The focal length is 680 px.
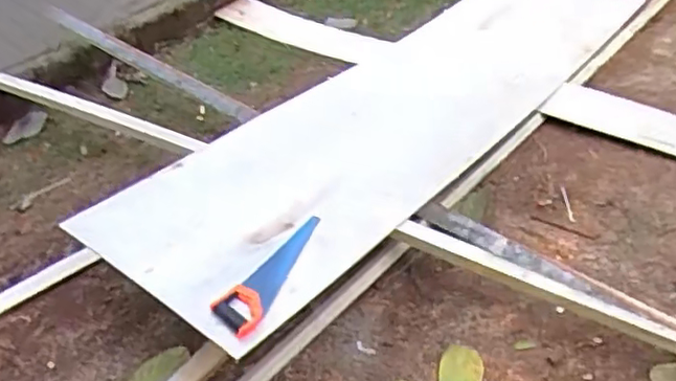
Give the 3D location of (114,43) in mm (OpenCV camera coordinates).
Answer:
(-866, -570, 2640)

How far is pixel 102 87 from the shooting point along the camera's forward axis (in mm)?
2705

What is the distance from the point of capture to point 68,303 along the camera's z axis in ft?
6.180

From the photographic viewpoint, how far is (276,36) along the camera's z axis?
2.785m

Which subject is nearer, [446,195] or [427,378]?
[427,378]

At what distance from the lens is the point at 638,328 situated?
1617mm

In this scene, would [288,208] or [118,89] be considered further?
[118,89]

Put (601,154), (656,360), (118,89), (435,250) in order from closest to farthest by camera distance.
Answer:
1. (656,360)
2. (435,250)
3. (601,154)
4. (118,89)

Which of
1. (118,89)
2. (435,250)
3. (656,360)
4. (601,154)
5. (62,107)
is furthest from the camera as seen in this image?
(118,89)

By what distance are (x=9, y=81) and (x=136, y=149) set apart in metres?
0.587

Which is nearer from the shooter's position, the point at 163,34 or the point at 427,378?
the point at 427,378

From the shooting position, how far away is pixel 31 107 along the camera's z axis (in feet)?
8.385

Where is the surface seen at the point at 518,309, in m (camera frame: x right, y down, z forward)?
(0.454, 0.299, 1.714)

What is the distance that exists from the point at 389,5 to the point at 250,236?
1.500 m

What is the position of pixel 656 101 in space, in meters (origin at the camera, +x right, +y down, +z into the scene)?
(1.102, -0.310, 2.357)

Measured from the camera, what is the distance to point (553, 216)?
1.942 m

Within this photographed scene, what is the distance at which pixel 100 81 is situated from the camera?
8.884ft

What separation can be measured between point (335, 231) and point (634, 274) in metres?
0.817

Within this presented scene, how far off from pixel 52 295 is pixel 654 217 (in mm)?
1700

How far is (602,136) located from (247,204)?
1.093 metres

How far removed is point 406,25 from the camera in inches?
107.77

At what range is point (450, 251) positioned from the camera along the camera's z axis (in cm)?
178.9

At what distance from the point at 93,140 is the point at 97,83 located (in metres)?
0.362
